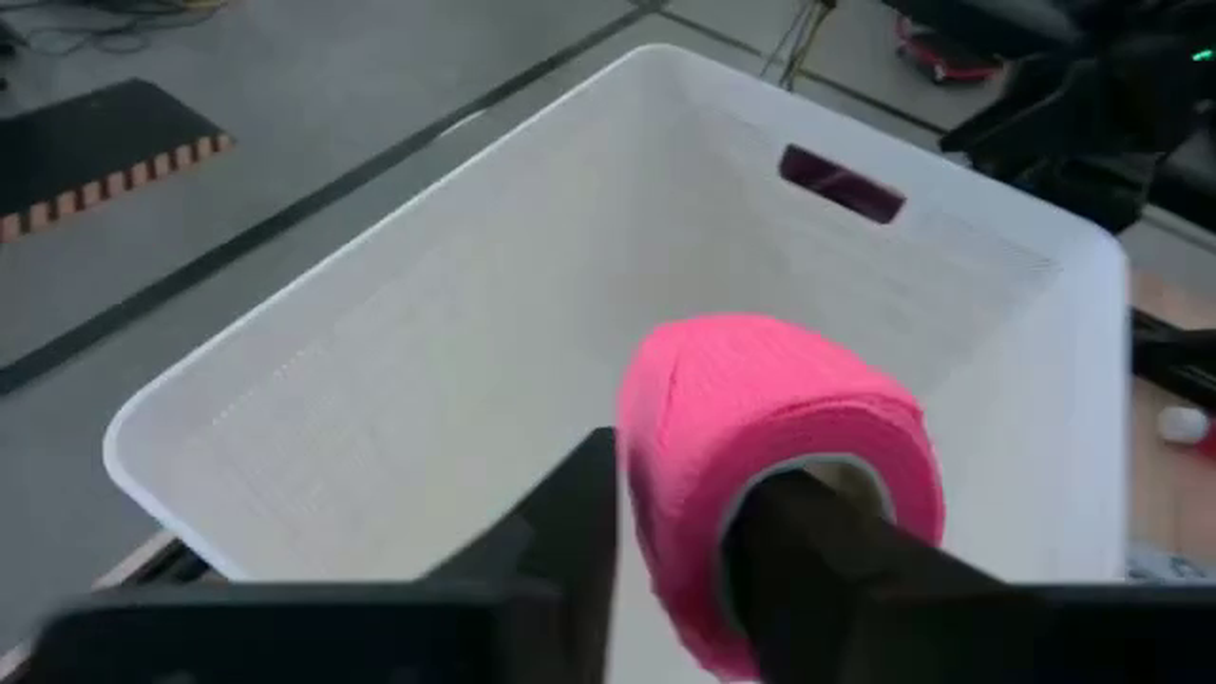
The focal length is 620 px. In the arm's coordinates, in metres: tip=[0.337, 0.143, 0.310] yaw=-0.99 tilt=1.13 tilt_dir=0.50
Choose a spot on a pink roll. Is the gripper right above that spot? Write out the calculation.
Pink roll: at (779, 447)
Where the gripper would land: (670, 454)
Error right in the image ≈ 0.008 m
Error up in the image ≈ -0.015 m
Image right, in the arm's axes = (cos(yaw), sin(yaw)) = (cos(-0.99), sin(-0.99)) = (0.549, -0.836)
Image up, in the arm's axes = (-sin(yaw), cos(yaw)) = (0.836, 0.549)
Move = error right × image right + error up × image up = 0.008 × (0.549, -0.836) + (-0.015) × (0.836, 0.549) = (-0.008, -0.015) m
Target = tip + move = (0.337, 0.143) + (-0.008, -0.015) = (0.329, 0.128) m
Distance to move = √((-0.008)² + (-0.015)²) = 0.017 m
Lined up (within 0.02 m)? 0.017 < 0.02, so yes
